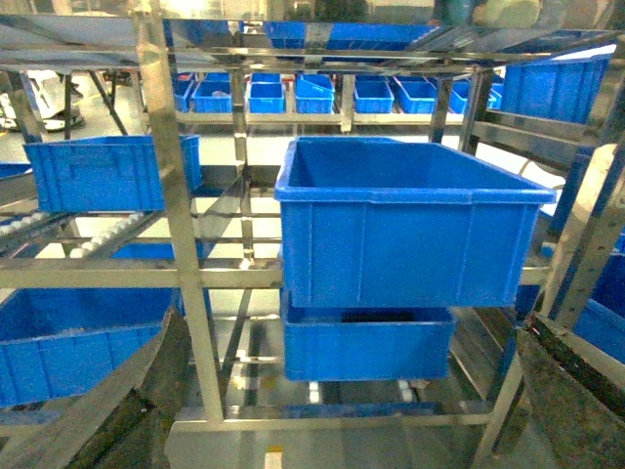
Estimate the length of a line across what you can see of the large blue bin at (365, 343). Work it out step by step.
Physical size ≈ 42.6 cm
Opposite edges: (284, 336), (448, 352)
Size in pixels = √((448 − 284)² + (352 − 336)²) = 165 px
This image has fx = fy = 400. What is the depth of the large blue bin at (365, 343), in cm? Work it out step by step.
Distance from the camera = focal length × physical size ÷ size in pixels = 400 × 42.6 ÷ 165 = 103.3 cm
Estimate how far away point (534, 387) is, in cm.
9.0
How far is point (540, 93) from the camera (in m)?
1.151
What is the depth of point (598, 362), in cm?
8.0
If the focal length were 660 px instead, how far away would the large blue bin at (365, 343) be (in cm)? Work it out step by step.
Distance from the camera = focal length × physical size ÷ size in pixels = 660 × 42.6 ÷ 165 = 170.4 cm
